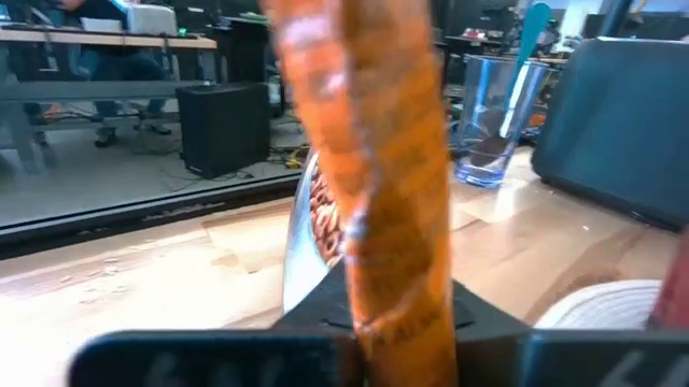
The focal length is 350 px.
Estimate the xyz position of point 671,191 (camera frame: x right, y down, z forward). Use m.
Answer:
(0.331, -0.005, 0.353)

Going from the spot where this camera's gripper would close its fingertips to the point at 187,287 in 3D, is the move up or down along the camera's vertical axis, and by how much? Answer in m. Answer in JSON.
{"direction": "down", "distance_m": 0.042}

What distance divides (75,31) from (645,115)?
2.651 meters

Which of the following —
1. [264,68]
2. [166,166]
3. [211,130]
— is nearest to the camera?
[211,130]

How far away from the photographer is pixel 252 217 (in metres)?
0.322

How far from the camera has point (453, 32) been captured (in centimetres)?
417.4

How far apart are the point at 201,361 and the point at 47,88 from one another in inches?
111.63

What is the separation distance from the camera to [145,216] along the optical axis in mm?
292

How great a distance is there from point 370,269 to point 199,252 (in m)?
0.244

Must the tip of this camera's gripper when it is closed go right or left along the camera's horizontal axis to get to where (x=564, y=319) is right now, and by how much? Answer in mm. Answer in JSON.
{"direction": "right", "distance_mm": 134}

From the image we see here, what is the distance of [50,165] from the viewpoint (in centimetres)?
229.7

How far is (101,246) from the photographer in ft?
0.866

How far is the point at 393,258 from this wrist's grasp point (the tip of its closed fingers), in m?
0.054

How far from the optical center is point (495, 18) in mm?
3885

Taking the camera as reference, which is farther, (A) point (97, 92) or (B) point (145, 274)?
(A) point (97, 92)

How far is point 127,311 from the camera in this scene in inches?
8.27

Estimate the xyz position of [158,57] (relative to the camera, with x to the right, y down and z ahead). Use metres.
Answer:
(-1.338, -0.988, 2.451)

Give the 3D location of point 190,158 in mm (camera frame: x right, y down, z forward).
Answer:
(-1061, -257, 2339)

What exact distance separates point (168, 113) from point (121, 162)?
22.17 inches

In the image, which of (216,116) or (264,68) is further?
(264,68)

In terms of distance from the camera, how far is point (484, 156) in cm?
42.2

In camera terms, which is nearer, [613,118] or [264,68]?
[613,118]

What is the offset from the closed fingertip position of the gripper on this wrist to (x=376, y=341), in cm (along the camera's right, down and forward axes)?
(-0.5, 0.6, -5.0)

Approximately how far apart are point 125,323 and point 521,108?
16.52 inches

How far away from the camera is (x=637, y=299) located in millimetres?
255

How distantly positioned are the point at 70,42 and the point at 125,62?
1.110ft

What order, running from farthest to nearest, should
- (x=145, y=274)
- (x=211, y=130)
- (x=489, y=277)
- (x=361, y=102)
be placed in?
(x=211, y=130), (x=489, y=277), (x=145, y=274), (x=361, y=102)
